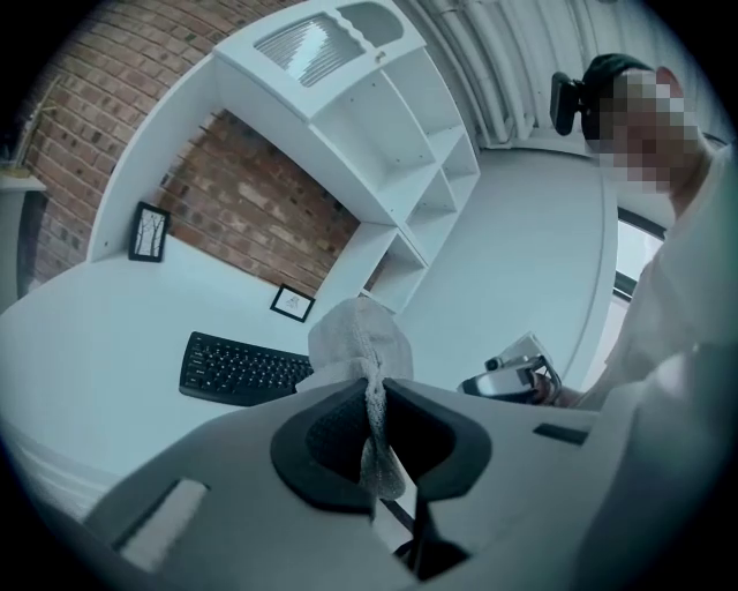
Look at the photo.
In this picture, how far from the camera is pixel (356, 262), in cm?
Around 65.1 cm.
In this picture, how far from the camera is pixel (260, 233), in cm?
Around 58.2 cm.
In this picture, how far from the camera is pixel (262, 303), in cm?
Around 60.8 cm.
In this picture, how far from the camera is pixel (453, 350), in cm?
Around 67.2 cm.
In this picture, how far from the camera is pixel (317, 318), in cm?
Around 67.6 cm.
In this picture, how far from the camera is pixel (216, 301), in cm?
Around 40.6 cm.
